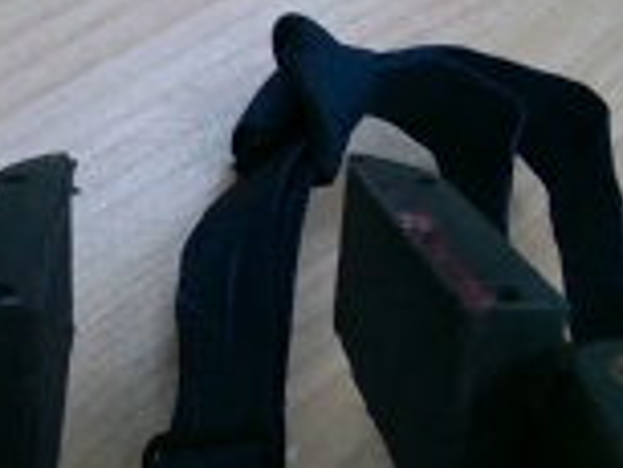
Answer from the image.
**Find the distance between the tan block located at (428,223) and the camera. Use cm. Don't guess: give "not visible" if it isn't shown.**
not visible

**Let me know the depth of the spot at (388,282). Use cm.**
9.2 cm

**Less than 30 cm from the camera: is that where the spot at (588,132) is?**
yes

**At which pixel can you see a dark blue strap, and how far away, in cm? Don't guess: give "not visible" if it isn't shown.**
(238,319), 10.7 cm

